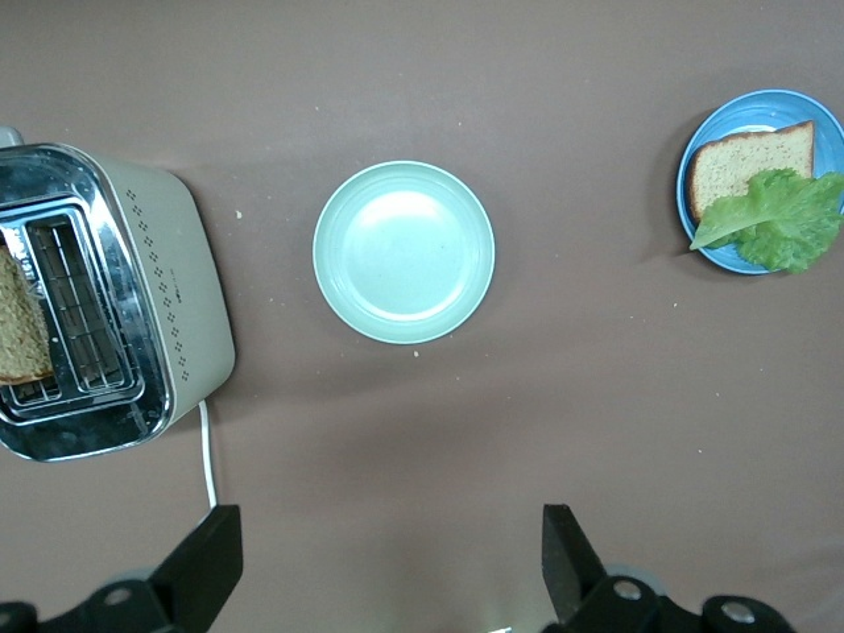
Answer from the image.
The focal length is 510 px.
The gripper is lined up with the toaster at x=103, y=234 once it moves 9.4 inches left and 4.3 inches up.
The gripper's remaining advance to be level with the toaster at x=103, y=234 is 9.3 inches.
In my own camera frame, to point at the blue plate at x=402, y=238 I have to go up.
Along the gripper's pointing direction, the blue plate at x=402, y=238 lies ahead of the fingertips by 16.6 inches.
